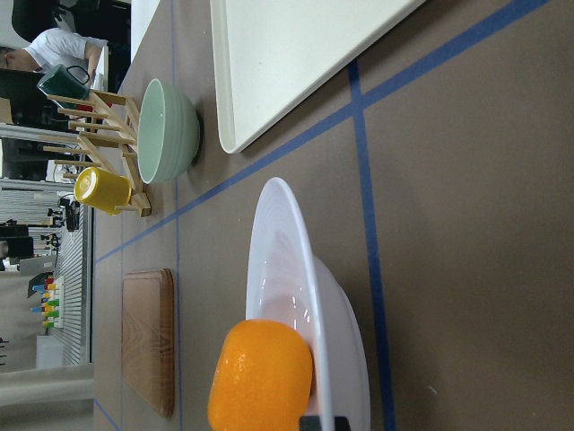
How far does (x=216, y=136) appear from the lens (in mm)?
499

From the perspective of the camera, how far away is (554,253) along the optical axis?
176 millimetres

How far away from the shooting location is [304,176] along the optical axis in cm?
33.8

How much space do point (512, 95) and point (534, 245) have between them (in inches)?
2.78

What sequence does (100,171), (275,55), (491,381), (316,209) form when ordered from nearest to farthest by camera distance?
(491,381)
(316,209)
(275,55)
(100,171)

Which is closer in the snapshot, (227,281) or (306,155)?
(306,155)

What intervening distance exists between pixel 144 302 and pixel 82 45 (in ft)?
7.227

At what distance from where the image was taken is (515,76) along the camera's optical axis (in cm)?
19.3

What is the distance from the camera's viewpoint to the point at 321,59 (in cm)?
31.9

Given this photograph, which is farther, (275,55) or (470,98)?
(275,55)

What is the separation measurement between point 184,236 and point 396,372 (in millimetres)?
409

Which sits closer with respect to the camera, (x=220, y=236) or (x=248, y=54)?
(x=248, y=54)

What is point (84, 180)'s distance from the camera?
2.378ft

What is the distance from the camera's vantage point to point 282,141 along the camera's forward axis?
36.9 cm

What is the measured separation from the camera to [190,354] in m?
0.546

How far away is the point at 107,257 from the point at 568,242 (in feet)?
3.665

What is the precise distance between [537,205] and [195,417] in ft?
1.585

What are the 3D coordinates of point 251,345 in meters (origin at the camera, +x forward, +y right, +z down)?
(0.197, -0.017, 0.062)

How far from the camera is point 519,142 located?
191mm

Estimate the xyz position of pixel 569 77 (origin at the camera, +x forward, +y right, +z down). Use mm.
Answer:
(174, 119, -58)

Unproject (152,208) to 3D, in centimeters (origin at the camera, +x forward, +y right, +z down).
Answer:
(73.3, -23.8, -0.9)

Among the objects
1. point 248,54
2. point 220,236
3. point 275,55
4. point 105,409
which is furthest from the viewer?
point 105,409

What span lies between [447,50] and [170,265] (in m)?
0.515
